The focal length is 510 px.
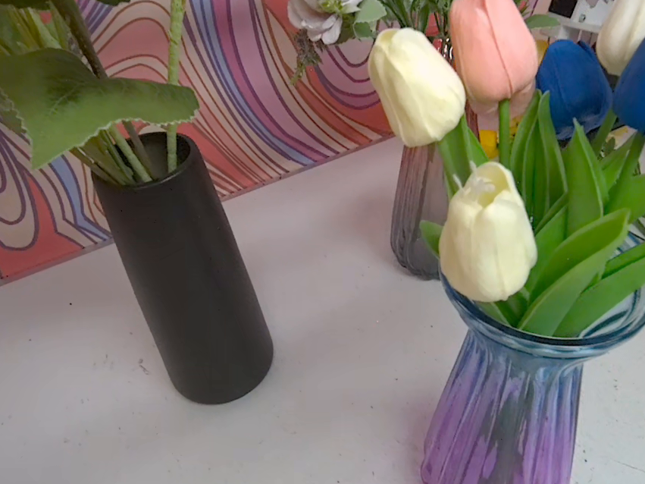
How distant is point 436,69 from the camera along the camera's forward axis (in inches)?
8.14

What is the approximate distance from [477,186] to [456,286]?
0.04m

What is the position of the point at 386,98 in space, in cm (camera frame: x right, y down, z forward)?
(2.7, -5.4, 21.4)

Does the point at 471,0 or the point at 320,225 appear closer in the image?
the point at 471,0

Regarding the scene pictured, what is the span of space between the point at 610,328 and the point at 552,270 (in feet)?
0.16

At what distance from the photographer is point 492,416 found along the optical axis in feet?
0.89

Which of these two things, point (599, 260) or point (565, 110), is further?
point (565, 110)

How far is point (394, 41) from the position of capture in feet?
0.67

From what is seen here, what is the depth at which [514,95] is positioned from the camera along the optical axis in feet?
0.79

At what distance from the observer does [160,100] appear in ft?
0.66

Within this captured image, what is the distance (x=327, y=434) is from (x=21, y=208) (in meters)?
0.45

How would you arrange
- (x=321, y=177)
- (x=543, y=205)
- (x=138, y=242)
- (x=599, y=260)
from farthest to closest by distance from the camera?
1. (x=321, y=177)
2. (x=138, y=242)
3. (x=543, y=205)
4. (x=599, y=260)

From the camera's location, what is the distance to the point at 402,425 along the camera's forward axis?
0.42 m

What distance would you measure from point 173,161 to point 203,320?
0.11 meters

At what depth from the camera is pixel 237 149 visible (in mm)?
710

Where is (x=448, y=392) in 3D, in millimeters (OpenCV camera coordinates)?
(81, 90, 310)

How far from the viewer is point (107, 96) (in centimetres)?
17.9

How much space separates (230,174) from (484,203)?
0.59m

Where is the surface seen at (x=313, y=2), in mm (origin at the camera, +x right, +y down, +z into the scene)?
(-4, -151, 369)

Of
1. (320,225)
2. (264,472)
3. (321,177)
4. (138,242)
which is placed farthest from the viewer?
(321,177)

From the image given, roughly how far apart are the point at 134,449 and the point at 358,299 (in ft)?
0.82

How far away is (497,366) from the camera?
0.25 meters

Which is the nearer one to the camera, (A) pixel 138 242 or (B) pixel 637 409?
(A) pixel 138 242
